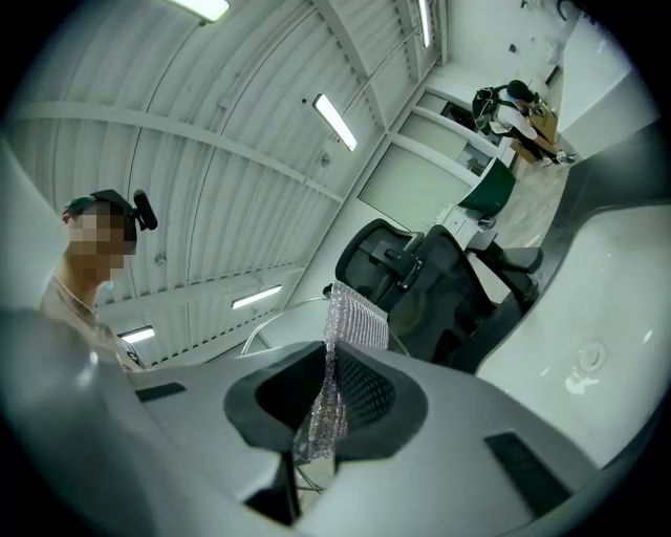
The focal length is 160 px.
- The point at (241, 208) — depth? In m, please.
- As far as I can tell, the point at (241, 208) is 1.9 metres from the camera.
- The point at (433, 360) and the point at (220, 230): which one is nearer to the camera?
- Between the point at (433, 360) and the point at (220, 230), the lens is nearest to the point at (433, 360).
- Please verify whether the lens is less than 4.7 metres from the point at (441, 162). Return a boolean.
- true
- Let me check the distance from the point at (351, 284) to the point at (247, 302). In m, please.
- The direct distance between the point at (351, 284) and the point at (247, 302) works out to 2.8 metres.
